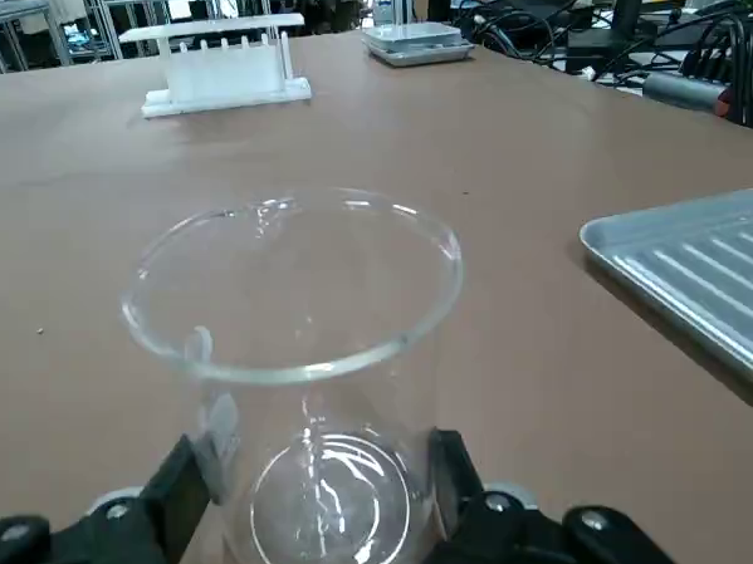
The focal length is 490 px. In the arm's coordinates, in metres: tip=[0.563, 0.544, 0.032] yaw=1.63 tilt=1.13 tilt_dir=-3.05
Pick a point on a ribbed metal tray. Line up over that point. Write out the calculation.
Ribbed metal tray: pixel (684, 254)
Going straight down, the gripper lands at: (331, 480)
Offset right in the image ≈ 0.197 m
Offset up in the image ≈ 0.138 m
Image right, in the arm's axes = (cos(yaw), sin(yaw)) = (cos(1.63), sin(1.63)) = (-0.059, 0.998)
Image up, in the arm's axes = (-sin(yaw), cos(yaw)) = (-0.998, -0.059)
Move = offset right * image right + offset up * image up = 0.197 * (-0.059, 0.998) + 0.138 * (-0.998, -0.059) = (-0.149, 0.188) m
Target = tip + move = (0.563, 0.544) + (-0.149, 0.188) = (0.414, 0.732) m
Length of the move = sqrt((-0.149)^2 + 0.188^2) = 0.240 m
Lined up already (within 0.02 m)? 0.240 >= 0.02, so no
